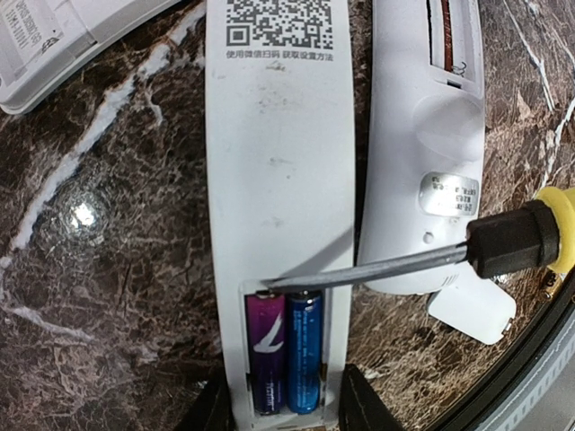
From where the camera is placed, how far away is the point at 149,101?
0.262ft

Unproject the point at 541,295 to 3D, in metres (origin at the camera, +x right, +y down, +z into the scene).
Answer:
(0.167, 0.050, 0.143)

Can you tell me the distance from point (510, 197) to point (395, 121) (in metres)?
0.09

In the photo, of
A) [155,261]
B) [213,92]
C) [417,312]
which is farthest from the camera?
[417,312]

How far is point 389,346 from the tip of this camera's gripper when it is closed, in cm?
4.8

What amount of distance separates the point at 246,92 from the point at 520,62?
0.15 meters

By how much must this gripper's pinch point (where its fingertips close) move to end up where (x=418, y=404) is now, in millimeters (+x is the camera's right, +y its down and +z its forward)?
(69, 42, 35)

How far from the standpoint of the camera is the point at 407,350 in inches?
4.61

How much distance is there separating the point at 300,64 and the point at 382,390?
13.1 centimetres

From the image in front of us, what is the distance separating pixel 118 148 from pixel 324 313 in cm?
7.5

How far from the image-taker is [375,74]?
0.09 m

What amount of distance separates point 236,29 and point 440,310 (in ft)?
0.41

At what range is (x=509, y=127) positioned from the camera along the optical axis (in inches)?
4.51

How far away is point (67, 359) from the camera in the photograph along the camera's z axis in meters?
0.08

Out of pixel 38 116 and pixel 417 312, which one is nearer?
pixel 38 116

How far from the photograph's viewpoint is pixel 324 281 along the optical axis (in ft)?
0.23

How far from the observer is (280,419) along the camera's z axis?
85 mm

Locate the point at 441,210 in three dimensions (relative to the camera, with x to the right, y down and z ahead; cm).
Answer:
(4.8, -0.2, 8.4)

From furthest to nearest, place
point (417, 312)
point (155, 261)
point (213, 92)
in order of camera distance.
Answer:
point (417, 312) → point (155, 261) → point (213, 92)

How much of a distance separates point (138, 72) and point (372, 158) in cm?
7.5

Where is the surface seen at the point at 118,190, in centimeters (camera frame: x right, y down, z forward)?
(-4.7, -0.8, 8.2)

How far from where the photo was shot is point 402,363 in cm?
11.8

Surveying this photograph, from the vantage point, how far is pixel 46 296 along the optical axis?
80mm

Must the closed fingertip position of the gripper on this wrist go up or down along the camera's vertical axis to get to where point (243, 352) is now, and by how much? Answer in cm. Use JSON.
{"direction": "up", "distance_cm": 1.8}

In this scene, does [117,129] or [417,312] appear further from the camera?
[417,312]

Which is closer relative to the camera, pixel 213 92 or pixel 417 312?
pixel 213 92

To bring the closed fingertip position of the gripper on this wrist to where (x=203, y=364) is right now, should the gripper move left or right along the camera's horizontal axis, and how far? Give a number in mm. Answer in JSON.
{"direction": "left", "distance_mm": 29}
